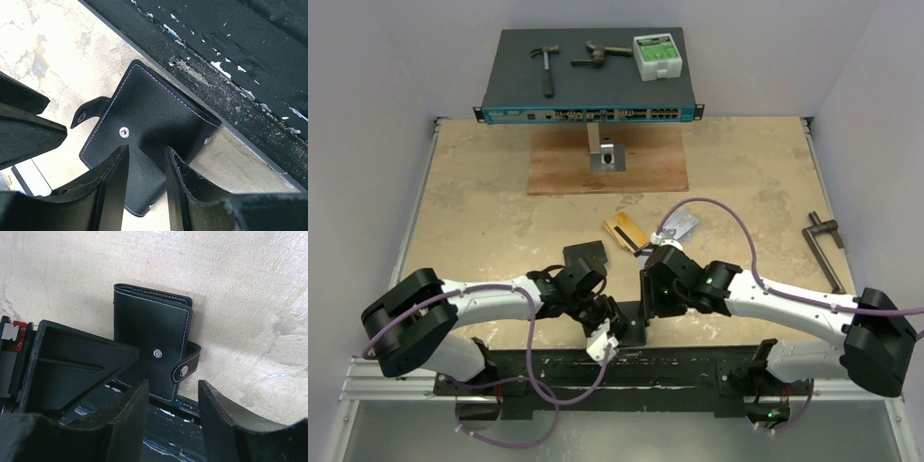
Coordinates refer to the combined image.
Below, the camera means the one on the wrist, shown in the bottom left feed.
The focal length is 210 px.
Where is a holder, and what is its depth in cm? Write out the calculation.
Position in the image: (152, 334)
Edge pixels: (156, 290), (158, 396)
Size in pixels = √((158 - 156)² + (396 - 290)²) = 106 px
Actual size ≈ 10.5 cm
Distance = focal length × actual size / size in pixels = 210 × 10.5 / 106 = 20.8 cm
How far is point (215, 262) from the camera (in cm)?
16.2
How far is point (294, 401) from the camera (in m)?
0.19
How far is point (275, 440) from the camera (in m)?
0.04
